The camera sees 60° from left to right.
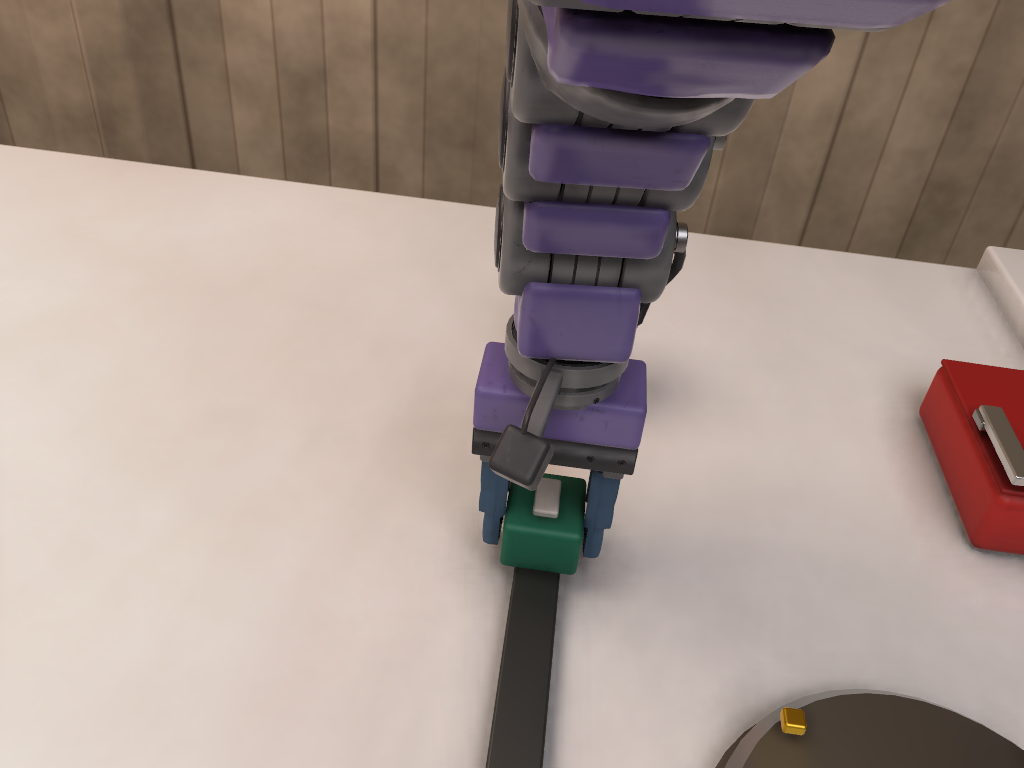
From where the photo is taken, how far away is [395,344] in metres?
0.772

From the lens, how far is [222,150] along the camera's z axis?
1.308 meters

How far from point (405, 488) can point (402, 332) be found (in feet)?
0.640

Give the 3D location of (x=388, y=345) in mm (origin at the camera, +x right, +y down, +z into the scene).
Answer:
(-108, -34, 770)

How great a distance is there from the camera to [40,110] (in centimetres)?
130.2

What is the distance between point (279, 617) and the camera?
1.773ft

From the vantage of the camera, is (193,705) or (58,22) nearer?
(193,705)

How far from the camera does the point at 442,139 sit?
1.258m

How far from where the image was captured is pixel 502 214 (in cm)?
42.3

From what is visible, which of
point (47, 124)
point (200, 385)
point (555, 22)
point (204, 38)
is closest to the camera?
point (555, 22)

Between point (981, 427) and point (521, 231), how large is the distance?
413 mm

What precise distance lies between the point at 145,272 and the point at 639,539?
52.8 centimetres

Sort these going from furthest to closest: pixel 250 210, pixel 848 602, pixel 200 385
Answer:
1. pixel 250 210
2. pixel 200 385
3. pixel 848 602

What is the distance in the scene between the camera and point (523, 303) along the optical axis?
1.426 ft

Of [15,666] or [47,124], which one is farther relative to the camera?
[47,124]

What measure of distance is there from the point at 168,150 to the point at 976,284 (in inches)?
43.45

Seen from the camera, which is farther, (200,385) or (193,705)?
(200,385)

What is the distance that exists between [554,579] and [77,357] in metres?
0.440

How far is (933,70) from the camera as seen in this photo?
112.7cm

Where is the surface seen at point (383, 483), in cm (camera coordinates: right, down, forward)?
(-9.3, 7.2, 63.7)

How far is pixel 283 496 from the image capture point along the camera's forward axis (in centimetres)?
61.9

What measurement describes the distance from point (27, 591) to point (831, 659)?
0.498m

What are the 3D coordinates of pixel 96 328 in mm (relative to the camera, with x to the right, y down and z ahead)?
(-355, -47, 755)
